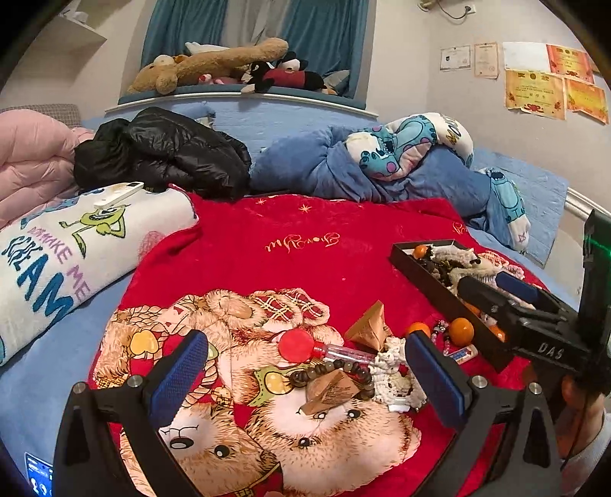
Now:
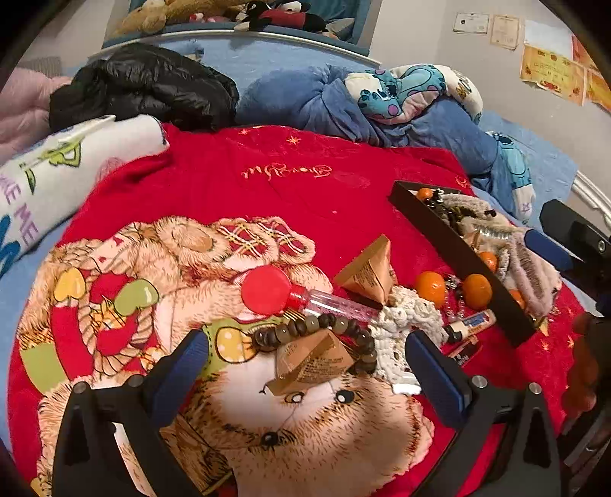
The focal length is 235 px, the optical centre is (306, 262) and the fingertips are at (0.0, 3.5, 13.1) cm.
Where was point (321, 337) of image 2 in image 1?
[335, 373]
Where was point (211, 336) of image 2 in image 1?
[261, 378]
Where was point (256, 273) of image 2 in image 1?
[287, 334]
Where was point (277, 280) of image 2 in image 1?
[303, 338]
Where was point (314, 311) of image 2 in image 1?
[330, 358]
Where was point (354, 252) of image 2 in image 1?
[358, 314]
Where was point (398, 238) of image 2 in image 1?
[394, 296]
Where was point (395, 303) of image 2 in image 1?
[388, 349]
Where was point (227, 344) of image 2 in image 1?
[272, 382]
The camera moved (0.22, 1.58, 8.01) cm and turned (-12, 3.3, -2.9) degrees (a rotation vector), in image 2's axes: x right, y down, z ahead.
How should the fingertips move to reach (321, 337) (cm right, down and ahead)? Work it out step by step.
Match in image 1: (335, 373)
Lens distortion: too large to triangulate
Depth ≈ 11.4 cm
Right of the camera = (x - centre x) * depth / focal length = (321 - 306) * 11.4 / 235 = 0.7 cm
Down from the camera = (y - centre y) * depth / focal length = (337 - 262) * 11.4 / 235 = 3.6 cm
Offset = (right, down, depth) - fingertips = (0.7, 3.6, 11.4) - (0.0, 3.5, 13.1) = (0.7, 0.1, -1.7) cm
Between the fingers? yes
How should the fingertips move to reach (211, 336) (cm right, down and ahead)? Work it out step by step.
Match in image 1: (261, 378)
Lens distortion: large, but it mostly cancels out here
Without the rotation = (261, 378) rotated by (12, -3.3, 2.9) degrees = (246, 320)
Shift in x = 246 - 211 = 35 px
Pixels from centre = 246 - 306 = -60 px
Depth = (focal length * move right - pixels from centre * move ahead) / shift = (235 * 0.22 - (-60) * 8.01) / 35 = (51.7 - (-480.6)) / 35 = 532.3 / 35 = 15.2 cm
Right of the camera ≈ -6.7 cm
Down from the camera ≈ 5.3 cm
Offset = (right, down, depth) - fingertips = (-6.7, 5.3, 15.2) - (0.0, 3.5, 13.1) = (-6.7, 1.8, 2.1) cm
Between the fingers? no
